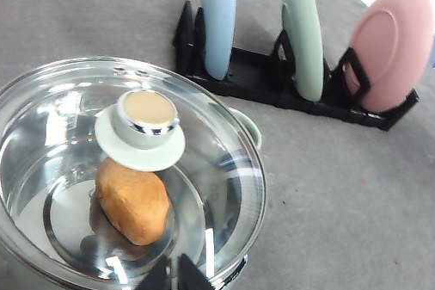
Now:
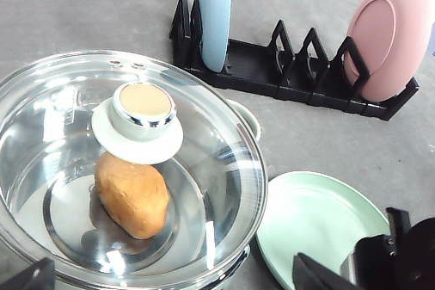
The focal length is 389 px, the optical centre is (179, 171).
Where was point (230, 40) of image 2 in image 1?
[233, 49]
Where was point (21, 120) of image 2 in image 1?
[25, 124]
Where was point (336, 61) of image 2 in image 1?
[337, 71]
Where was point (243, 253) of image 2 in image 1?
[243, 261]
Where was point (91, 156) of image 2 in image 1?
[92, 161]
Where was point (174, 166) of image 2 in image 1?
[175, 173]
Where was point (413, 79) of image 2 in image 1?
[413, 90]
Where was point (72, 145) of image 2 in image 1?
[74, 149]
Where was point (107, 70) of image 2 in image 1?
[111, 77]
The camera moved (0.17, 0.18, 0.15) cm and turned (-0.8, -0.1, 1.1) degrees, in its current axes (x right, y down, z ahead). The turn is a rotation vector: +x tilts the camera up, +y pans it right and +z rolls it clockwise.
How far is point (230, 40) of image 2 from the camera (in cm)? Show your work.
Same point in image 1: (233, 49)
Lens distortion: small
With the camera's turn undone = (233, 49) rotated by (0.8, 0.1, -1.1) degrees = (232, 42)
Shift in x = 232 - 230 = 2 px, too small to triangulate
Depth by eye ~ 70.3 cm
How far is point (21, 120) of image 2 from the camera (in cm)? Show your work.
Same point in image 1: (25, 124)
Lens distortion: small
With the camera's turn undone = (25, 124) rotated by (0.8, 0.1, -1.1) degrees = (25, 121)
Shift in x = 25 - 21 = 4 px, too small to triangulate
Depth by eye ~ 34.1 cm
